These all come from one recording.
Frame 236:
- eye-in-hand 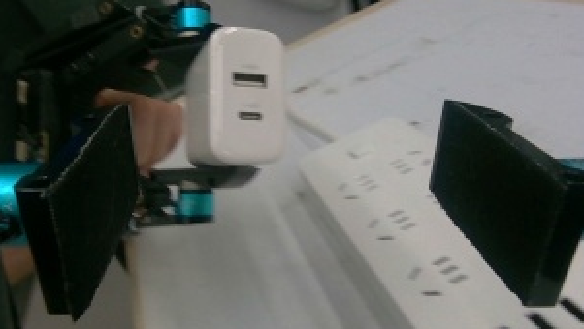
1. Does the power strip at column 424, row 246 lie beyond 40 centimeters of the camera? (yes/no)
no
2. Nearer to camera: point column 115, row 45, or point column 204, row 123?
point column 204, row 123
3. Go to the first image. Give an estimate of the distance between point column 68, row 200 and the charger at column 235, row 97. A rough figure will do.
8 centimeters
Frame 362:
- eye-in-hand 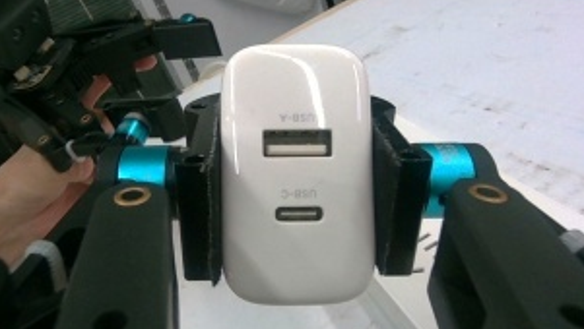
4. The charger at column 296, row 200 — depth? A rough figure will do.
10 centimeters
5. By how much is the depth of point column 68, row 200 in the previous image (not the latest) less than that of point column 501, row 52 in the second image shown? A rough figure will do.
30 centimeters
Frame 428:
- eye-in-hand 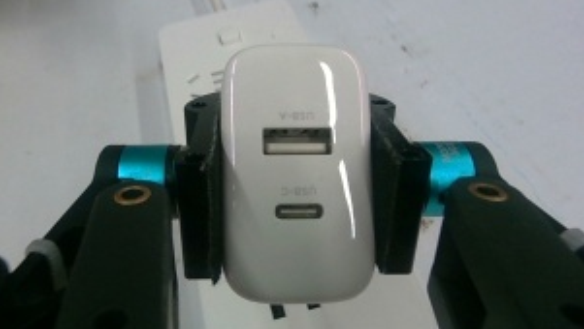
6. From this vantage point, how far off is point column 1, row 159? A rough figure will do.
25 centimeters
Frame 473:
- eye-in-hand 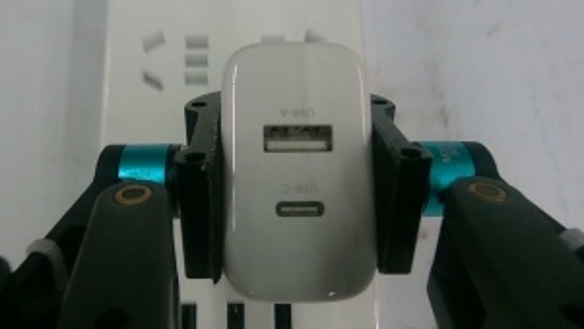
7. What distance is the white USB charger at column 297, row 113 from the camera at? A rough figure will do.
10 centimeters
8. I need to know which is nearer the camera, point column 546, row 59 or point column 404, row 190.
point column 404, row 190
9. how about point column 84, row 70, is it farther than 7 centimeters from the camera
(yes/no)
yes
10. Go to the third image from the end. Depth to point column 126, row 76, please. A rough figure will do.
26 centimeters
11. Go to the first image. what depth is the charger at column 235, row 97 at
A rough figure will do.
14 centimeters
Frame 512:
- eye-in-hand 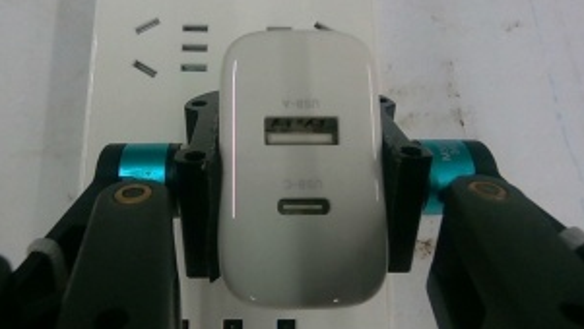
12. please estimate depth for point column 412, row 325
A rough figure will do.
15 centimeters
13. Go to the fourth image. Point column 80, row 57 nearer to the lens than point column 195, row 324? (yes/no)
no
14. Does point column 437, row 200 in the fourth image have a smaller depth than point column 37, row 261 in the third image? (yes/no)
no
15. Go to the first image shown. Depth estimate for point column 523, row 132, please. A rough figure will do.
32 centimeters
